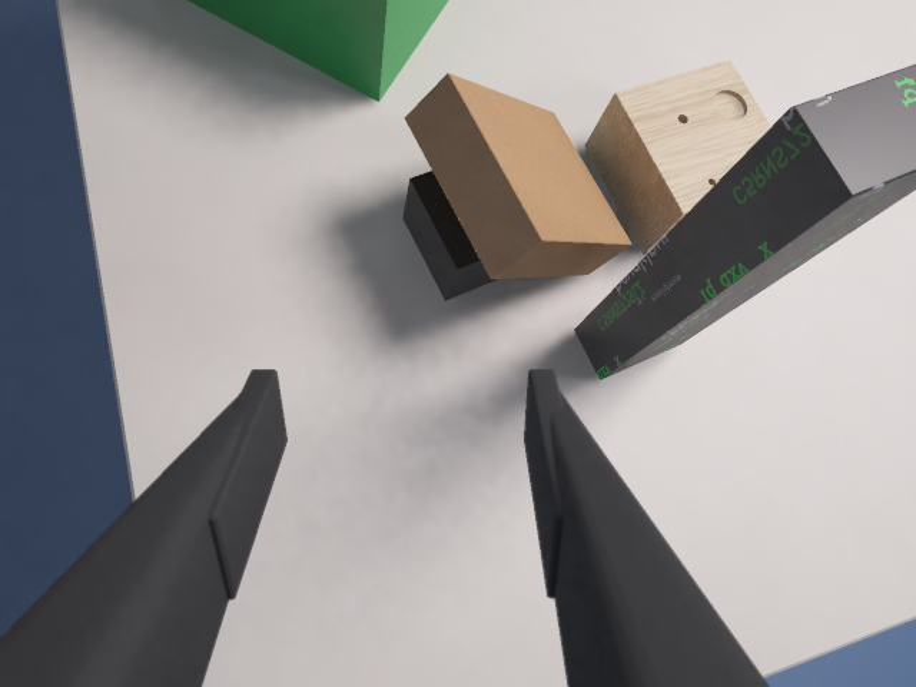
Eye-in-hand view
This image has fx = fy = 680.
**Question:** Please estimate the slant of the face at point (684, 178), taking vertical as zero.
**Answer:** 90°.

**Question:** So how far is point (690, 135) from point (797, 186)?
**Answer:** 199 millimetres.

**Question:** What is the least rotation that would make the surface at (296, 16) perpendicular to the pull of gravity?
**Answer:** 90°.

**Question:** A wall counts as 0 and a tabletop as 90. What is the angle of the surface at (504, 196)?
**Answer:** 40°.

